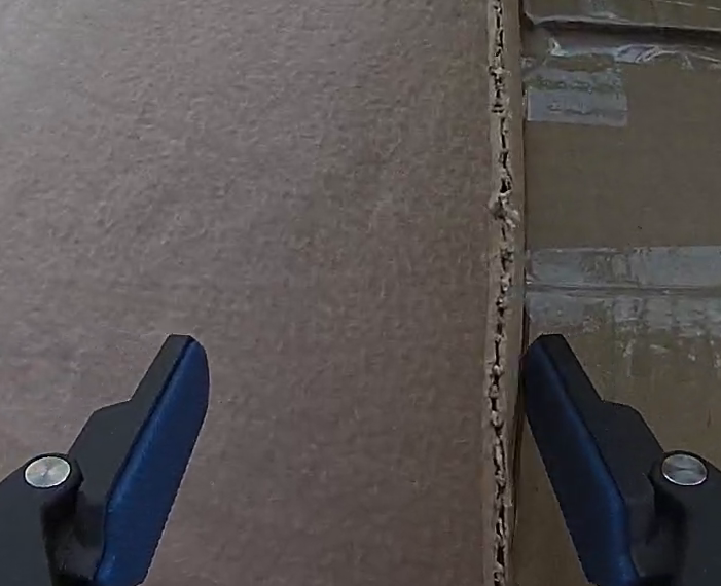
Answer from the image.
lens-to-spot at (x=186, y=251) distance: 166 millimeters
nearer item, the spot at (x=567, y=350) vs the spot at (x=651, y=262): the spot at (x=567, y=350)
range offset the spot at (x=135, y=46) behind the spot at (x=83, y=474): 115 millimeters
